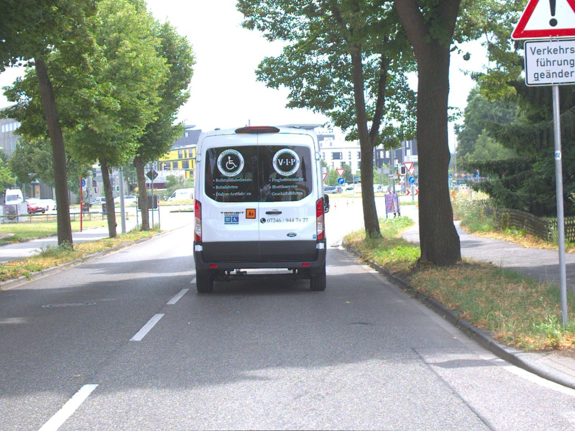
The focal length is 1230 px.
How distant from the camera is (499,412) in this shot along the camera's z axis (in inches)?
337

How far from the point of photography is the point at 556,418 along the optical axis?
834cm

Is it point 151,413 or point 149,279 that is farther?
point 149,279

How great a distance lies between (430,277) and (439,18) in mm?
4424

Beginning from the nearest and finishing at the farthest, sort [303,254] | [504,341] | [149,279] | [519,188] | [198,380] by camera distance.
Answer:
1. [198,380]
2. [504,341]
3. [303,254]
4. [149,279]
5. [519,188]

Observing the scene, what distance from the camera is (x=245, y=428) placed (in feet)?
26.6

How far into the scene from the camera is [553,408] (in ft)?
28.6

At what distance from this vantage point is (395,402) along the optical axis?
9.01m

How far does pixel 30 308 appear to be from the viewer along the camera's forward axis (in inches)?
716

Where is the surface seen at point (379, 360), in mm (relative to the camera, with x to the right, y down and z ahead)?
(846, 1326, 11309)

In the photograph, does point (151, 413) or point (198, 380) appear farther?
point (198, 380)

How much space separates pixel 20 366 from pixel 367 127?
2454 centimetres

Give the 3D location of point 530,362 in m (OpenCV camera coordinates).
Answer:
(2.12, 1.27, 10.71)

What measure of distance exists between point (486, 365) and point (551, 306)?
361 centimetres

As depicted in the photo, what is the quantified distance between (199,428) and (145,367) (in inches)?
117

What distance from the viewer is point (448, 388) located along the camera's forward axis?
31.7 feet

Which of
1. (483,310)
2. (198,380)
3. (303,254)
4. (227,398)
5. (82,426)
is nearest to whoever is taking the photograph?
(82,426)

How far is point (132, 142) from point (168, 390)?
3460cm

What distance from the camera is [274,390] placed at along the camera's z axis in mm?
9583

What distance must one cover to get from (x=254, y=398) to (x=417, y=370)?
1961 mm

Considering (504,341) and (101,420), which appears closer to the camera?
(101,420)

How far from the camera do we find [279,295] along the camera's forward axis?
1900cm

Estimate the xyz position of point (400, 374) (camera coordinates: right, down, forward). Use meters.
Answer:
(0.95, 1.33, 10.39)
